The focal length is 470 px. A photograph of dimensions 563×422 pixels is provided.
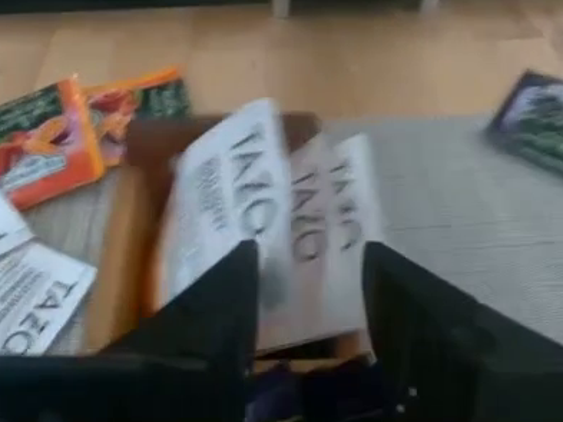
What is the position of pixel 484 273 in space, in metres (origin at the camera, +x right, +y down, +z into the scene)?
(0.086, 0.026, 0.201)

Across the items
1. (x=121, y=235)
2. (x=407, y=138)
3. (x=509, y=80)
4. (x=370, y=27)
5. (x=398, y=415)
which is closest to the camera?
(x=398, y=415)

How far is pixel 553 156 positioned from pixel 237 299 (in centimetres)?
22.3

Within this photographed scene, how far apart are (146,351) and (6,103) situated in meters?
0.233

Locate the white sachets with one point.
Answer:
[282, 273]

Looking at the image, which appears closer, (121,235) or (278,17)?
(121,235)

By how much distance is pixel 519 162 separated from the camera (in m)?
0.241

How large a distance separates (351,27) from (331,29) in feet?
0.046

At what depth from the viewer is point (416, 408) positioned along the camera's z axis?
8.0cm

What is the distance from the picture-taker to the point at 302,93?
0.271m

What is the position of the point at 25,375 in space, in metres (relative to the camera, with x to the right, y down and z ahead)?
(-0.020, 0.013, 0.036)

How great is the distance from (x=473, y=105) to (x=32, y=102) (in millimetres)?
244

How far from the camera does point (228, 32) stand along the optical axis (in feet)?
1.011

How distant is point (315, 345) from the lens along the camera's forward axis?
0.373ft

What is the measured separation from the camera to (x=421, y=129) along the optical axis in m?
0.255

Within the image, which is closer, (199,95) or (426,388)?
(426,388)

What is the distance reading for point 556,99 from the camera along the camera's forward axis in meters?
0.264

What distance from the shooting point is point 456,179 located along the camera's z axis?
233 millimetres
